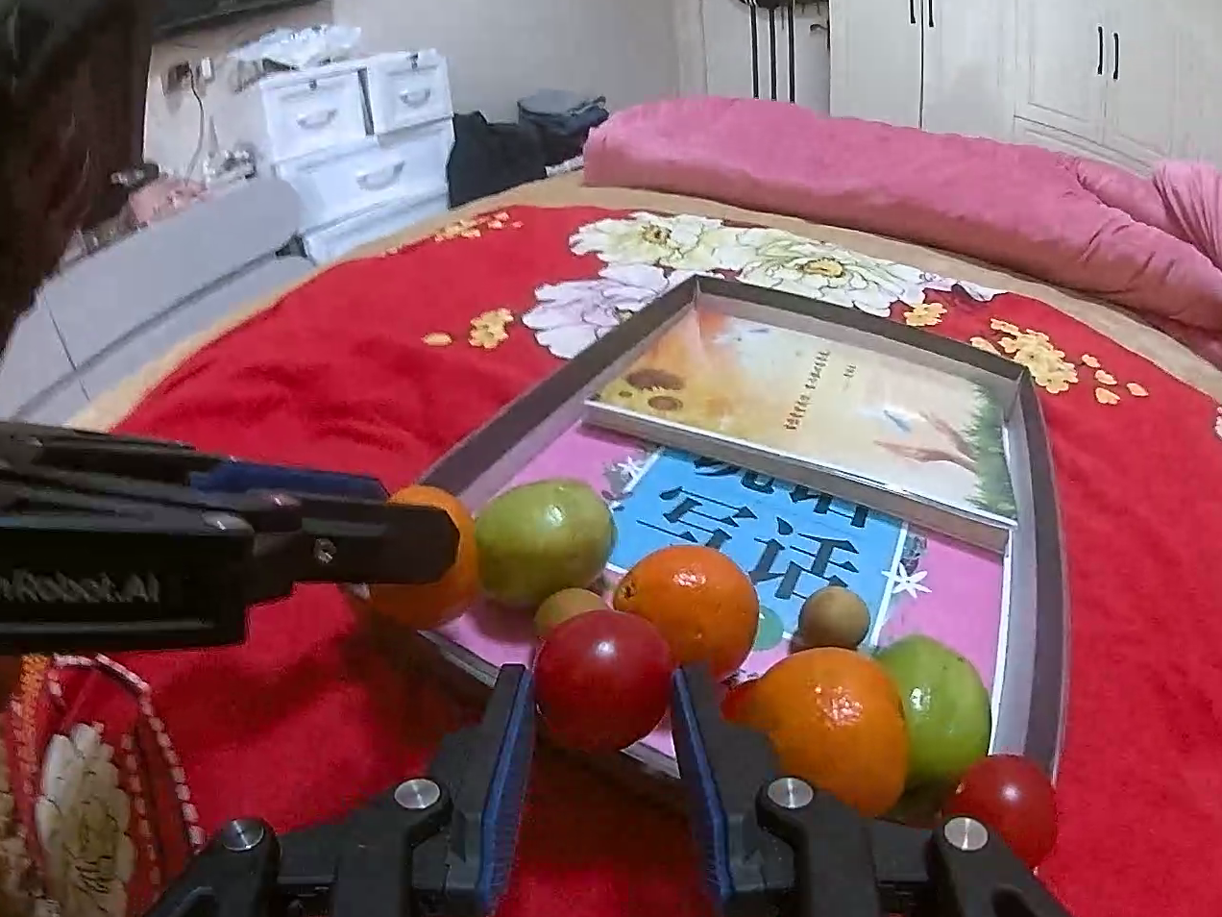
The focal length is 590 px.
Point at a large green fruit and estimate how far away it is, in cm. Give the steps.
Position in the image: (546, 534)
Edges: (538, 481), (552, 593)
Size in the image = √((552 - 538)² + (593 - 481)²) = 113 px
Real size ≈ 3.6 cm
Depth = focal length · real size / size in the image = 590 · 3.6 / 113 = 18.8 cm
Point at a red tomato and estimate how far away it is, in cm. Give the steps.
Position in the image: (604, 669)
Edges: (603, 610), (603, 751)
Size in the image = 751 - 610 = 141 px
Real size ≈ 2.9 cm
Depth = focal length · real size / size in the image = 590 · 2.9 / 141 = 12.1 cm
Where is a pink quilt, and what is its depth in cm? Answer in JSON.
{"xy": [1047, 222], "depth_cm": 46.4}
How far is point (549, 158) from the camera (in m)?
1.549
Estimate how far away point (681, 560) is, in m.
0.163
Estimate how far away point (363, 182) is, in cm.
118.2
